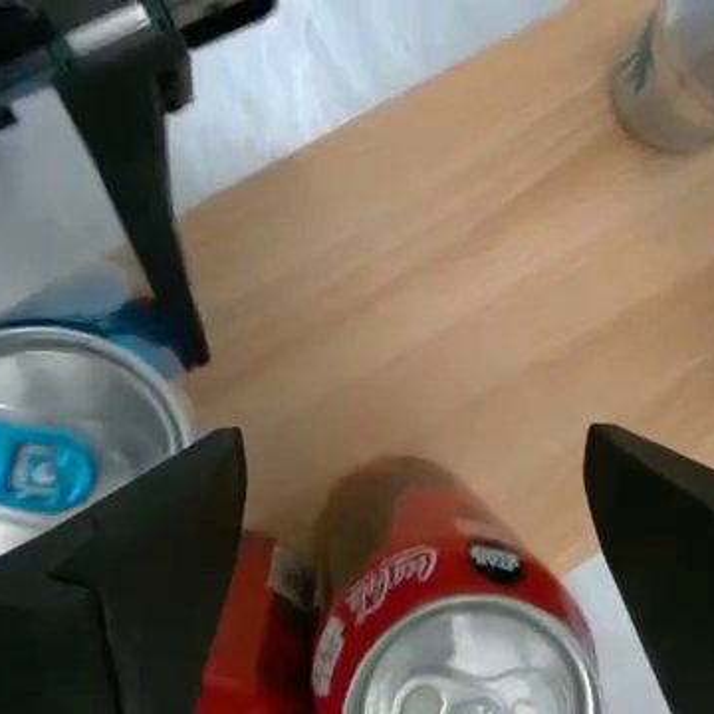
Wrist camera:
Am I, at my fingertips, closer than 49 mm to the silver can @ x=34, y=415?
Nope.
